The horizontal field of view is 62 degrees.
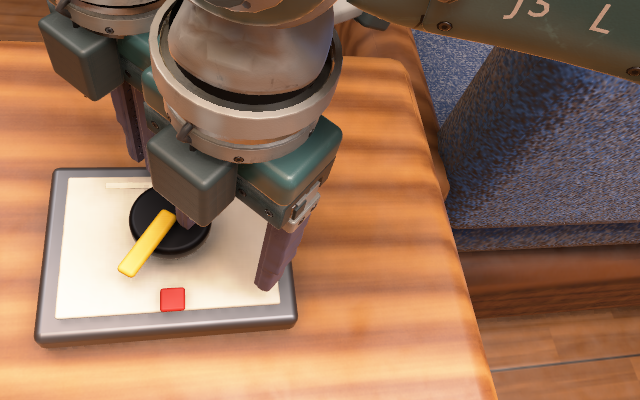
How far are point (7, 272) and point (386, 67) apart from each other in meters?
0.376

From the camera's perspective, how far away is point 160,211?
350 millimetres

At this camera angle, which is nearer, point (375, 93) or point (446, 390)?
point (446, 390)

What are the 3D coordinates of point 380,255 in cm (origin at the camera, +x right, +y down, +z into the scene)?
(4.9, 4.5, 43.3)

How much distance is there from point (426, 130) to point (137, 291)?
1.339 ft

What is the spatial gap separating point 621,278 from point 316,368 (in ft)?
2.896

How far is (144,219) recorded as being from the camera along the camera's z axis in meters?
0.352

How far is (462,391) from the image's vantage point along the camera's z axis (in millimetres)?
392

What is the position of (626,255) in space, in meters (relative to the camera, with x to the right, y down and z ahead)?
(0.585, 0.106, 1.023)

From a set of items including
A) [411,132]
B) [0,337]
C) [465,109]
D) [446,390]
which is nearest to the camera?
[0,337]

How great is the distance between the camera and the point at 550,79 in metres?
0.467

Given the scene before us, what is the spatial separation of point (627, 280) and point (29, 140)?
106.1 cm

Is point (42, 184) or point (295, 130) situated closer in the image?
point (295, 130)

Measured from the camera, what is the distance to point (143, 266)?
14.29 inches

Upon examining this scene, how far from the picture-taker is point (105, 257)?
36.1 cm

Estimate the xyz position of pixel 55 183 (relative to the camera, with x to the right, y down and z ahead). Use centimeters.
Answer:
(-18.9, -1.2, 38.4)

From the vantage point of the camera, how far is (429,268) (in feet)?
1.431

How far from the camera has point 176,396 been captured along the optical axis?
35.2 centimetres

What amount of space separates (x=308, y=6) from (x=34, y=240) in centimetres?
32.4

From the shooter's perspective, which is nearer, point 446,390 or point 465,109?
point 446,390

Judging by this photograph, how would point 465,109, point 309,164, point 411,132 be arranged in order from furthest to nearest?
point 465,109 > point 411,132 > point 309,164

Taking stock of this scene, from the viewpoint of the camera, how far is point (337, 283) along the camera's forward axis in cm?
41.4

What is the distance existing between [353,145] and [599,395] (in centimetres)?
104.2
